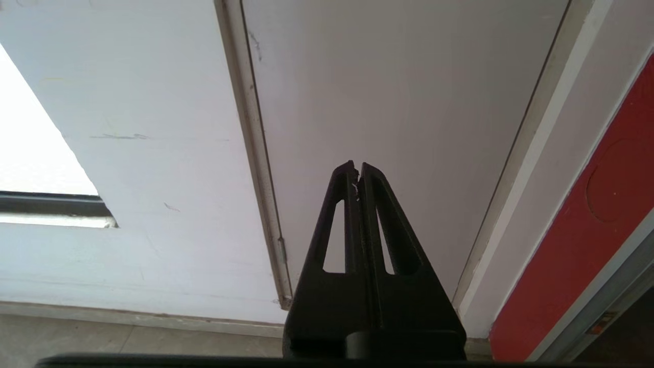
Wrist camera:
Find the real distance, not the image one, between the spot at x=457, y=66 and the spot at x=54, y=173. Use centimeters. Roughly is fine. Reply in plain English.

distance from the spot at x=457, y=66 to the spot at x=54, y=173 is roughly 102 centimeters

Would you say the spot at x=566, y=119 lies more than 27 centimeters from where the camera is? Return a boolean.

True

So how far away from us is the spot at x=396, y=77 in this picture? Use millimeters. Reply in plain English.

The spot at x=396, y=77 appears at a camera distance of 589 millimeters.

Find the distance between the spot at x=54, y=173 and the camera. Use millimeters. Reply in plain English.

Measured from the camera, the spot at x=54, y=173 is 893 millimeters away.

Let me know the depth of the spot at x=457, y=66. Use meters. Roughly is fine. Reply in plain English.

The distance between the lens and the spot at x=457, y=66 is 0.57 meters.

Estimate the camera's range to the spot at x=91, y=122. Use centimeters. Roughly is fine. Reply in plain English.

Along the camera's viewing axis, the spot at x=91, y=122 is 68 centimeters out.

